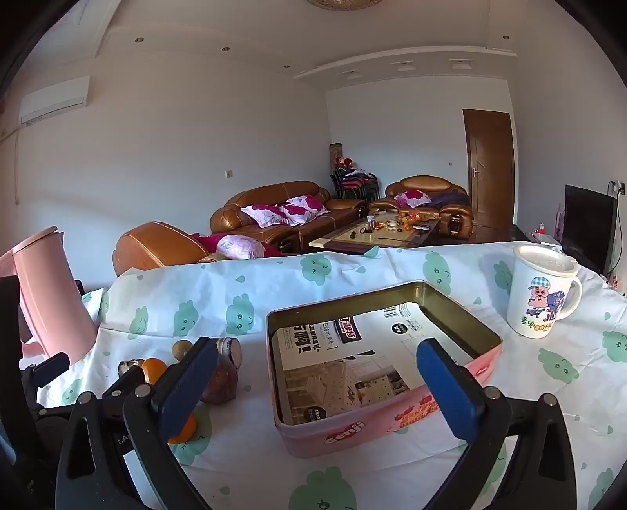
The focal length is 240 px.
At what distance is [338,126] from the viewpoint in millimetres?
4135

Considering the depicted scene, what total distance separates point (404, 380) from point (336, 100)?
16.755ft

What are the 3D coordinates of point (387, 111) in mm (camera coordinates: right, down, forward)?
(1296, -2897, 3555)

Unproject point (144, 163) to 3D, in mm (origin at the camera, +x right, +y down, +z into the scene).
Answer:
(-1687, -1048, 1740)

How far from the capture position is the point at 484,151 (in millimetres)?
2992

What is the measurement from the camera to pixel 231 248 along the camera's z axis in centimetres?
133.7

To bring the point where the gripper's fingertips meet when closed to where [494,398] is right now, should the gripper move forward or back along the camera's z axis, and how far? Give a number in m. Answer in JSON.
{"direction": "back", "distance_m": 0.076}

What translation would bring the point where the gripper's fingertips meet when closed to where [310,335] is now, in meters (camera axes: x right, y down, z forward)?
(-0.008, 0.038, 0.143)

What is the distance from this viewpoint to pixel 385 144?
150.78 inches

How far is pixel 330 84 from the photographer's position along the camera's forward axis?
3.580 m

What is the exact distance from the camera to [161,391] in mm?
61

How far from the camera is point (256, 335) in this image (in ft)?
0.959

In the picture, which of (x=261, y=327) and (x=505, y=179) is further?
(x=505, y=179)

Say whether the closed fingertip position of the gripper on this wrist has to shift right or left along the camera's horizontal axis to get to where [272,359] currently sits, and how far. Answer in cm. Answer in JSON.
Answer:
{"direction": "left", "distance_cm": 4.1}

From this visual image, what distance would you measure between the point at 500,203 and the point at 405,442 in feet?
14.906

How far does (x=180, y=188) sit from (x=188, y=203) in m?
0.196

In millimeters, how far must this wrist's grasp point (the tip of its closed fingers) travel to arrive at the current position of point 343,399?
102

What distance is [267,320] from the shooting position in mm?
243

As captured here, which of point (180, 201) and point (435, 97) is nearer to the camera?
point (180, 201)

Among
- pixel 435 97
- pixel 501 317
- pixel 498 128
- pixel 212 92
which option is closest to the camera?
pixel 501 317

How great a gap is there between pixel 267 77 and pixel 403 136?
2.516 metres

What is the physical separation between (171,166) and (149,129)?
1.642ft

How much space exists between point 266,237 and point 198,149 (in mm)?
1391

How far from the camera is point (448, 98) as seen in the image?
288.8 cm

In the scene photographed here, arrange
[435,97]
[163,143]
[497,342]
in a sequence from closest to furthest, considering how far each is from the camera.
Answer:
1. [497,342]
2. [163,143]
3. [435,97]

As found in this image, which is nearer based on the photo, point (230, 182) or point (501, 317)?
point (501, 317)

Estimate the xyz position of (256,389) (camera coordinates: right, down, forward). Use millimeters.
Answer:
(-58, 117, 211)
